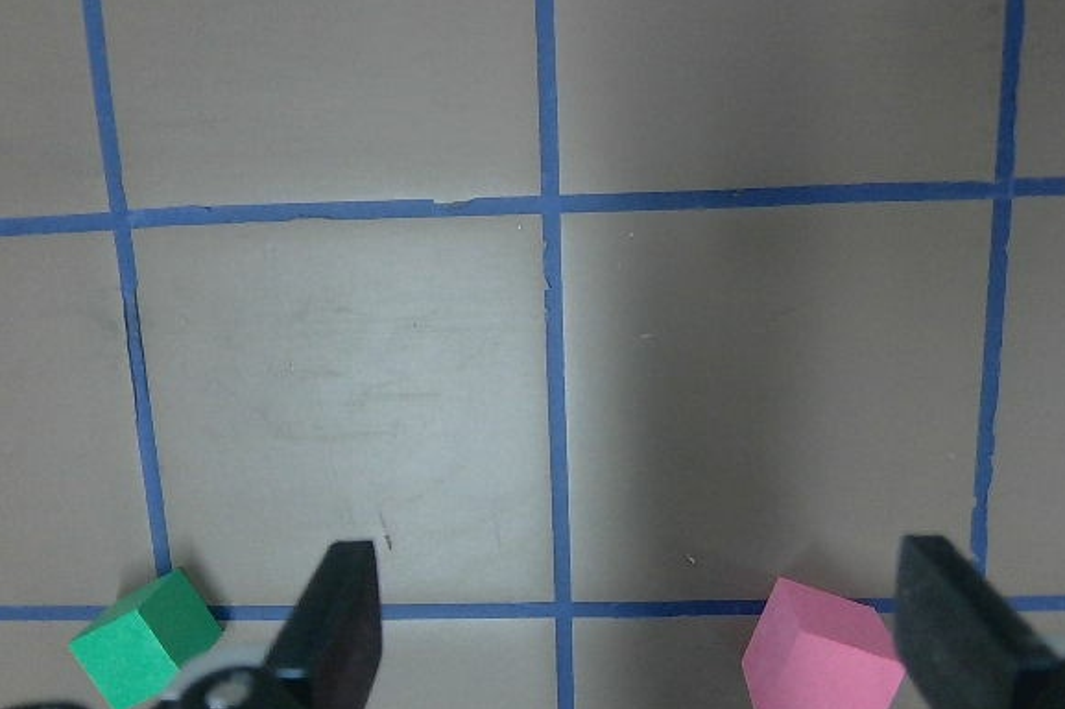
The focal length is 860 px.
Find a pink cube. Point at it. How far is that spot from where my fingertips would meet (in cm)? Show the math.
Where the fingertips would meet: at (636, 554), depth ≈ 15.9 cm
Pink cube: at (824, 671), depth ≈ 44.4 cm
Forward = object depth - fingertip depth = 44.4 - 15.9 = 28.5 cm
Right of the fingertips ≈ 11.7 cm
Down from the fingertips ≈ 12.9 cm
Distance = sqrt(forward^2 + right^2 + down^2) = sqrt(28.5^2 + 11.7^2 + 12.9^2) = 33.4 cm
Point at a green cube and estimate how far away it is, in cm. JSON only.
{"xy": [139, 643], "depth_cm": 46.8}
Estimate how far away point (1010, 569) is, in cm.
49.5
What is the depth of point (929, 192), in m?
0.457
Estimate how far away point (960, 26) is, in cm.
44.0
